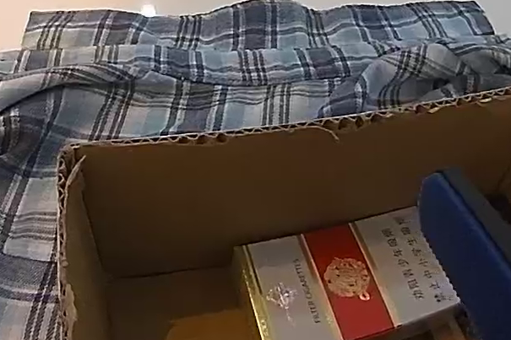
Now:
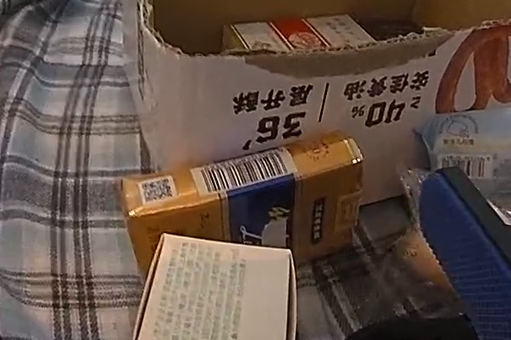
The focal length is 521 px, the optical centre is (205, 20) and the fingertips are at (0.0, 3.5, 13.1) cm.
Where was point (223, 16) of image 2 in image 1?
[232, 236]
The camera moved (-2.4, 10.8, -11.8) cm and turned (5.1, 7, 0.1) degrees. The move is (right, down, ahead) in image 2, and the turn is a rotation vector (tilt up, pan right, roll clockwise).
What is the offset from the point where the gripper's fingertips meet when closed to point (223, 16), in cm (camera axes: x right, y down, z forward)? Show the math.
Same point in image 1: (232, 236)
Lens distortion: large, but it mostly cancels out here
Without the rotation = (232, 236) rotated by (-5.1, -7, -0.1) degrees = (168, 293)
Disparity in y = 293 − 16 = 277 px
Pixels from centre = 293 − 20 = 273 px
Depth = (focal length × move down − pixels from centre × move ahead) ÷ disparity = (521 × 10.8 − 273 × (-11.8)) ÷ 277 = (5626.8 − (-3221.4)) ÷ 277 = 8848.2 ÷ 277 = 31.9 cm
Right of the camera = (x − centre x) × depth ÷ focal length = (223 − 205) × 31.9 ÷ 521 = 1.1 cm
Down from the camera = (y − centre y) × depth ÷ focal length = (16 − 20) × 31.9 ÷ 521 = -0.2 cm
From the fingertips = (right, down, depth) − fingertips = (1.1, -0.2, 31.9) − (0.0, 3.5, 13.1) = (1.1, -3.7, 18.8) cm
Would the fingertips close on that exact spot? no
